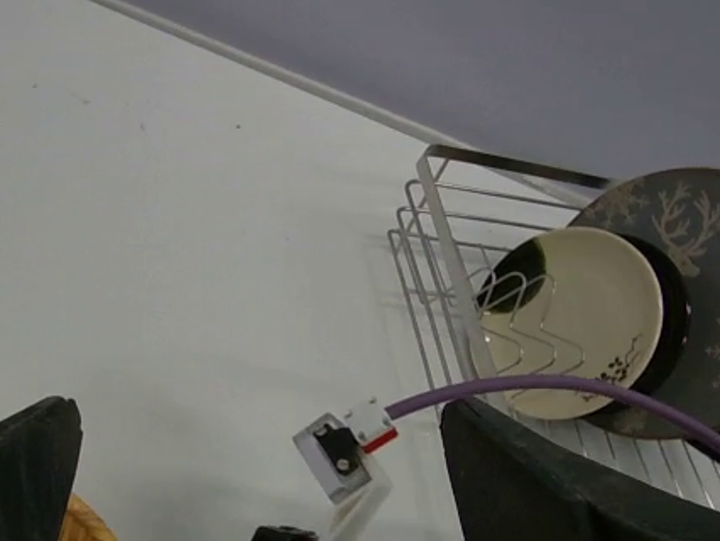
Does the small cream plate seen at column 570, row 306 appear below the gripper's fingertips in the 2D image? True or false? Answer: false
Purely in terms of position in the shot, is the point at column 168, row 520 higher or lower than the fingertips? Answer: lower
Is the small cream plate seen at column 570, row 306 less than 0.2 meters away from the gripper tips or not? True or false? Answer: false
